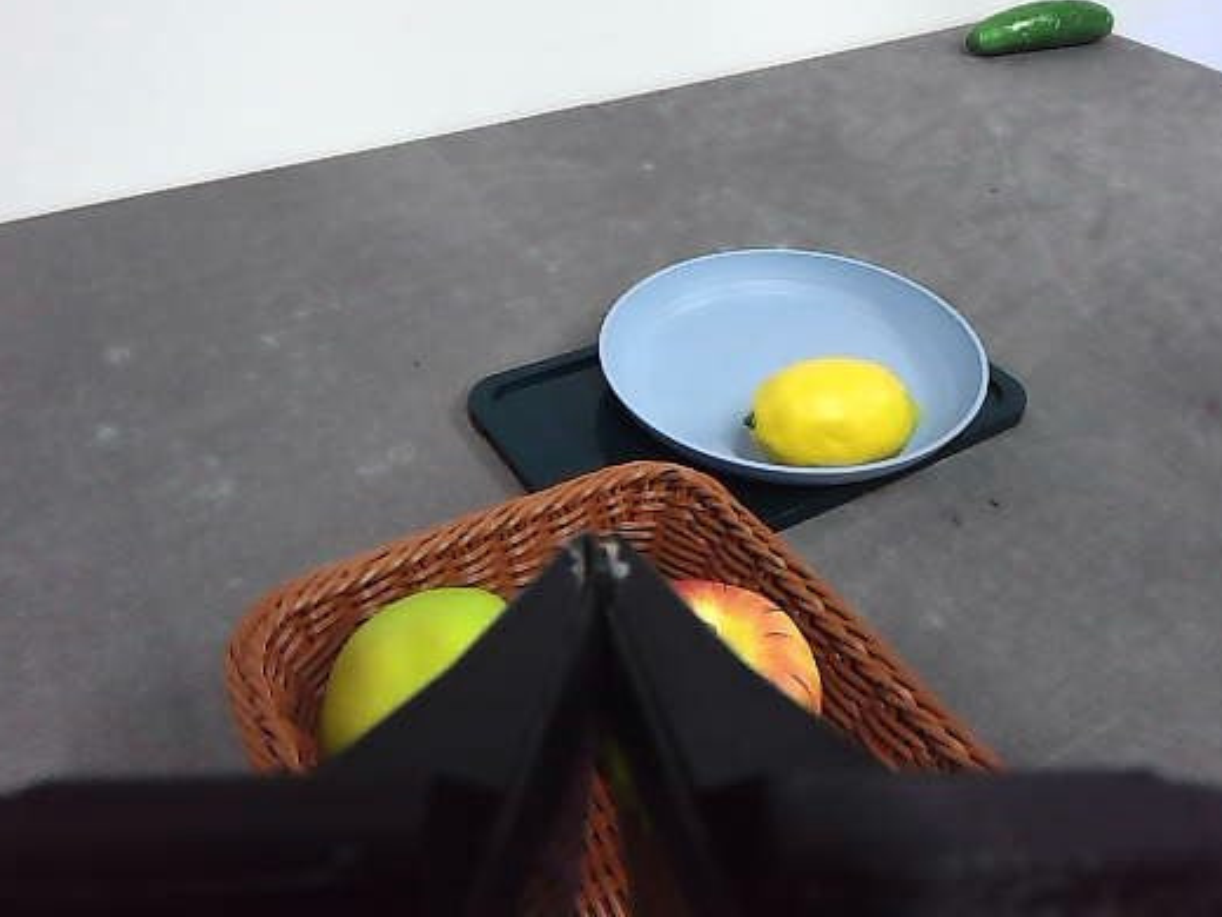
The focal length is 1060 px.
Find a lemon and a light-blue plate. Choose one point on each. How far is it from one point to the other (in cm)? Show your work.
Lemon: pixel (833, 410), depth ≈ 48.4 cm
Light-blue plate: pixel (708, 328), depth ≈ 62.8 cm
Offset across the image ≈ 5.8 cm
Depth offset = 62.8 - 48.4 = 14.4 cm
Distance = √(offset across the image² + depth offset²) = √(5.8² + 14.4²) = 15.5 cm
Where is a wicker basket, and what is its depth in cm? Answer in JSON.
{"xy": [677, 516], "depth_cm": 43.2}
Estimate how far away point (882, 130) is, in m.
0.876
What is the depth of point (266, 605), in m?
0.373
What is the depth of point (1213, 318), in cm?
65.5
